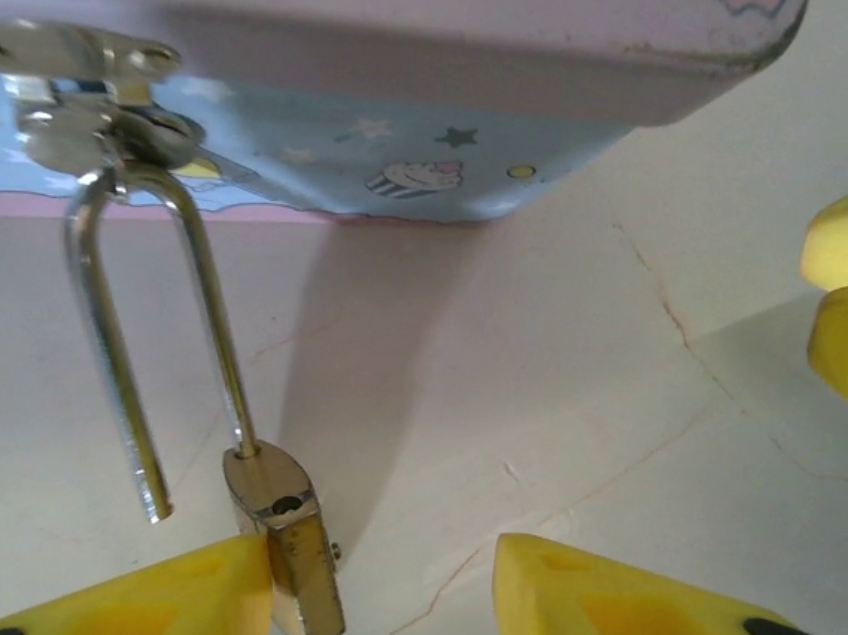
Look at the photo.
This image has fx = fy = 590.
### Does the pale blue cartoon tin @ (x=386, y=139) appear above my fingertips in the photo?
Yes.

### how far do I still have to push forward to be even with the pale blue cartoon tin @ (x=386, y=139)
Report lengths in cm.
Approximately 2.5 cm.

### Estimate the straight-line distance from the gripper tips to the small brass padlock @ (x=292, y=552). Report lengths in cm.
My estimate: 1.5 cm.

